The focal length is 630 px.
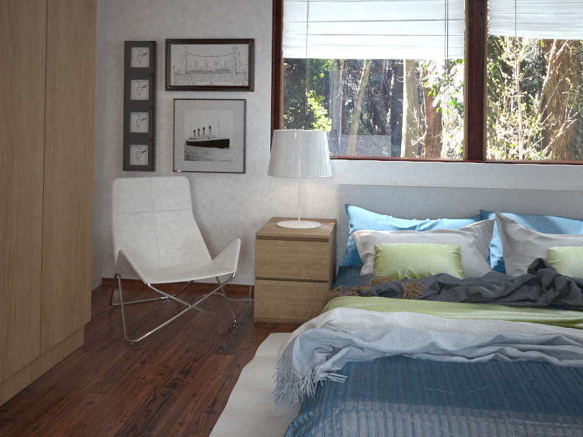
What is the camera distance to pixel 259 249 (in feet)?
12.1

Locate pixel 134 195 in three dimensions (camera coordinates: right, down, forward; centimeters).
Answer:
(-95, -14, 384)

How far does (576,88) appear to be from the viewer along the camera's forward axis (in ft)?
13.2

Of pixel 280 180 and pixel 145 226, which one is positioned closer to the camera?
pixel 145 226

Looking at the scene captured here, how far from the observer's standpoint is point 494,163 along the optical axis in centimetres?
405

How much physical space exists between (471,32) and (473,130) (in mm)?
655

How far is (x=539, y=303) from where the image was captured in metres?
2.77

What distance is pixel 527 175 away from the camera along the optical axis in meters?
4.02

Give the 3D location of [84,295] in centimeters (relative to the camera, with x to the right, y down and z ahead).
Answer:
(-93, 34, 293)

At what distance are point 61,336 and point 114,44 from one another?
2.29m

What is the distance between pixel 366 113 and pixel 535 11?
4.24 ft

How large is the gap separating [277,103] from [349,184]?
2.48 feet

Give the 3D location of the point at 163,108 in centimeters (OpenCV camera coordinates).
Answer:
(-89, -76, 428)

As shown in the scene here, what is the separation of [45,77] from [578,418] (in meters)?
2.19

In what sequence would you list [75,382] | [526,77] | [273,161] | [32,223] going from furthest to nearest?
[526,77]
[273,161]
[75,382]
[32,223]

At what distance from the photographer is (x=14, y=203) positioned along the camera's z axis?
2298 millimetres

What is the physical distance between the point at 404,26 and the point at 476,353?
96.5 inches

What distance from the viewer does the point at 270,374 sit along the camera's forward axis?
9.76ft

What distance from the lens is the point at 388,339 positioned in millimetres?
2353

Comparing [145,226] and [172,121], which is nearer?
[145,226]

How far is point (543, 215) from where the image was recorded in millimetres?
3898

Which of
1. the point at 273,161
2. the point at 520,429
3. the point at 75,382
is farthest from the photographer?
the point at 273,161

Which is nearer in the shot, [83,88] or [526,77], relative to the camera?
[83,88]
